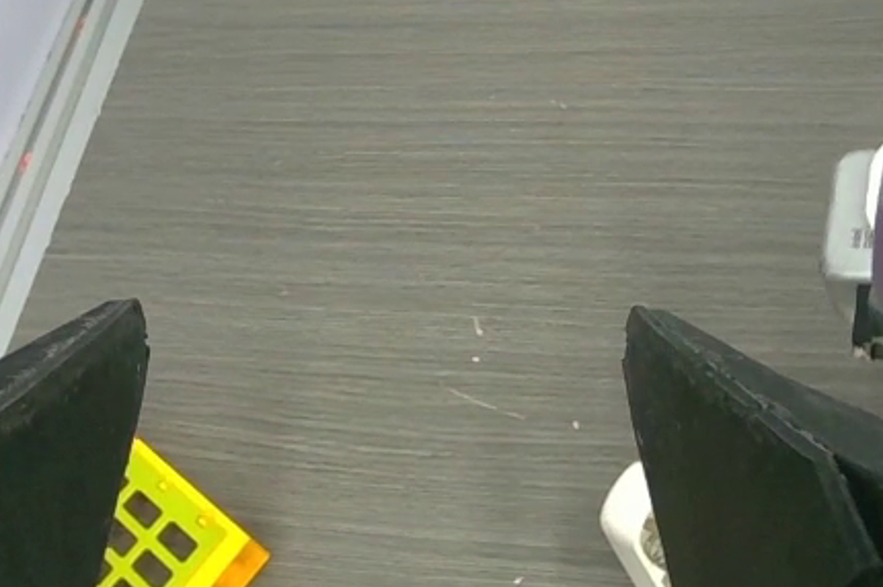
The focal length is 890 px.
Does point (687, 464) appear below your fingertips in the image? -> Yes.
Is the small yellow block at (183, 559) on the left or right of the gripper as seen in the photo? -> Looks like left.
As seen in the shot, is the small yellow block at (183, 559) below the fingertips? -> Yes.
